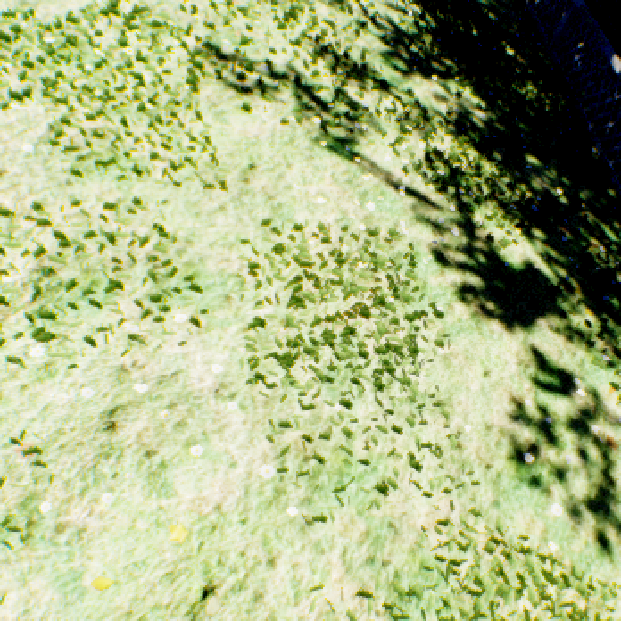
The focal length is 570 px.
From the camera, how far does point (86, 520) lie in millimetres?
3396

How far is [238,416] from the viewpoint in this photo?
4072 mm

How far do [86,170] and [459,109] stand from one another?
5.25 meters

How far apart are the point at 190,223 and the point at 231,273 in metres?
0.60

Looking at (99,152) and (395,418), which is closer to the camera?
(395,418)

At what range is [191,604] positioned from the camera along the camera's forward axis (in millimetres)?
3212

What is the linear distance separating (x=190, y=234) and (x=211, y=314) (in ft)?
2.81

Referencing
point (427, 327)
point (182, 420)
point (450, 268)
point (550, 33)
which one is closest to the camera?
point (182, 420)

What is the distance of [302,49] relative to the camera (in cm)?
784

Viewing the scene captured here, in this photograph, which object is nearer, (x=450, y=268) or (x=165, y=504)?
(x=165, y=504)

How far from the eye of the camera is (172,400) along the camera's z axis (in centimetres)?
403

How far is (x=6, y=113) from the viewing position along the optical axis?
5.42 metres

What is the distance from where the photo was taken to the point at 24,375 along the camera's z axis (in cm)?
389

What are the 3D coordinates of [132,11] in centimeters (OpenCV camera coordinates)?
(-184, -320, 704)

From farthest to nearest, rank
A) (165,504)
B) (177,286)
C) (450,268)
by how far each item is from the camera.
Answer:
(450,268)
(177,286)
(165,504)

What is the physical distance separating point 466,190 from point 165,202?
3.56 metres

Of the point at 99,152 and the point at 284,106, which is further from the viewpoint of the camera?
the point at 284,106

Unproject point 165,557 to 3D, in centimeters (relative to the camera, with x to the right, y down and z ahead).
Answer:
(-81, 143, 335)

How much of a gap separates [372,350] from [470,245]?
7.06 ft

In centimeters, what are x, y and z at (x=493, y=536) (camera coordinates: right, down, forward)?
(133, 165, 386)

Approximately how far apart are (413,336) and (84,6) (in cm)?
499

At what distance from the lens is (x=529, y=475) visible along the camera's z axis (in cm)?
437

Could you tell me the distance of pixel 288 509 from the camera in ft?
12.0
